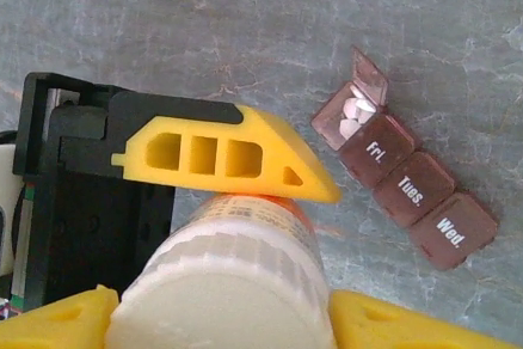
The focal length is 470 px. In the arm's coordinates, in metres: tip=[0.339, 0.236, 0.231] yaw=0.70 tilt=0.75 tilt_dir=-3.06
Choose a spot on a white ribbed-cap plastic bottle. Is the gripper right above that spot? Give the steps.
White ribbed-cap plastic bottle: at (220, 341)
Going straight down, the gripper lands at: (225, 312)
Offset right in the picture ≈ 0.010 m
Offset up in the picture ≈ 0.004 m
Picture right, in the arm's axes = (cos(yaw), sin(yaw)) = (cos(0.70), sin(0.70)) = (0.765, 0.644)
Picture up, in the arm's axes = (-sin(yaw), cos(yaw)) = (-0.644, 0.765)
Move = offset right * picture right + offset up * picture up = 0.010 * (0.765, 0.644) + 0.004 * (-0.644, 0.765) = (0.005, 0.010) m
New position = tip + move = (0.339, 0.236) + (0.005, 0.010) = (0.344, 0.246) m
Length of the move = sqrt(0.005^2 + 0.010^2) = 0.011 m
Lined up (within 0.02 m)? 0.011 < 0.02, so yes
